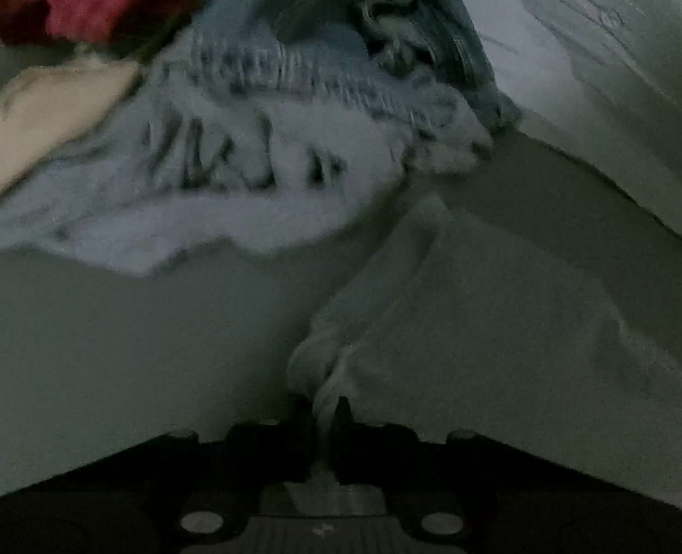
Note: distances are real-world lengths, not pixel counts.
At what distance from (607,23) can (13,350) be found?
54.6 cm

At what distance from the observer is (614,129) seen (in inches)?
14.24

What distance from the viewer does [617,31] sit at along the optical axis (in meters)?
0.280

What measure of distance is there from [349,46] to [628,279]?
27.1 centimetres

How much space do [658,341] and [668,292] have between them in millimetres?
76

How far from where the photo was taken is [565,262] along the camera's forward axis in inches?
9.80

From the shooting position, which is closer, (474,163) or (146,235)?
(146,235)

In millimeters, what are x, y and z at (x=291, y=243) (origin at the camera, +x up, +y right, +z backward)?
(17, -25, -208)

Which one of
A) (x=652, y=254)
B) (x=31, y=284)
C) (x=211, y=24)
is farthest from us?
(x=652, y=254)

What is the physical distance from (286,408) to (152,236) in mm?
116

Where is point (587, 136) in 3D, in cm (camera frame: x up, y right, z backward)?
(16.7, 28.4, -38.7)

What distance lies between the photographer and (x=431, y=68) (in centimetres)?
32.0

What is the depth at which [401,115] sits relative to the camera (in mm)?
247

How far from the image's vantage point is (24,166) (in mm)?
194

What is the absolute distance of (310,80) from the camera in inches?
7.55

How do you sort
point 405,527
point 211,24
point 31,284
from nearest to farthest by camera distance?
point 405,527, point 211,24, point 31,284

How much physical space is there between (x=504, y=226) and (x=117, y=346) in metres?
0.264

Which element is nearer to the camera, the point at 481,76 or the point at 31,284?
the point at 31,284

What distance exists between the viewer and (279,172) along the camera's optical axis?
20.6 cm

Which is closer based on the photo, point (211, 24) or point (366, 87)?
point (211, 24)

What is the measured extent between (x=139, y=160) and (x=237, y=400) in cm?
13.4

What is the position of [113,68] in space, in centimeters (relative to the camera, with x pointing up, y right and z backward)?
(14.5, -15.0, -21.7)

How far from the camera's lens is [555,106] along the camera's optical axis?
0.393 m
